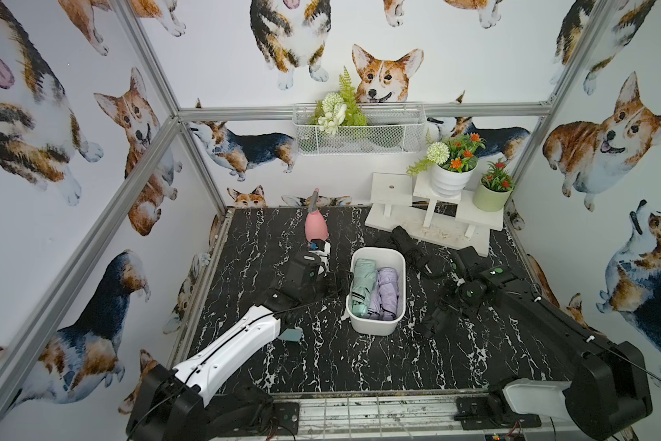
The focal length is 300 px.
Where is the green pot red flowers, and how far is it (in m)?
(492, 191), 0.931 m
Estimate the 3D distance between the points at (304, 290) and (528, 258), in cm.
91.3
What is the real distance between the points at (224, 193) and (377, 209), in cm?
63.3
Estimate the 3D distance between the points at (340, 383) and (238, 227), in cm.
70.9
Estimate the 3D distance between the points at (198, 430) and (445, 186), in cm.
82.1
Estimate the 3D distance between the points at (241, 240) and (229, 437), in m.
0.636
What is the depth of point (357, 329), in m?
0.885
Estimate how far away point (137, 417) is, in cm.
41.7
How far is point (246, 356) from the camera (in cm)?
50.9
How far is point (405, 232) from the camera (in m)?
1.091
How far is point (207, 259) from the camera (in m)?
1.128
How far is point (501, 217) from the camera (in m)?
0.987
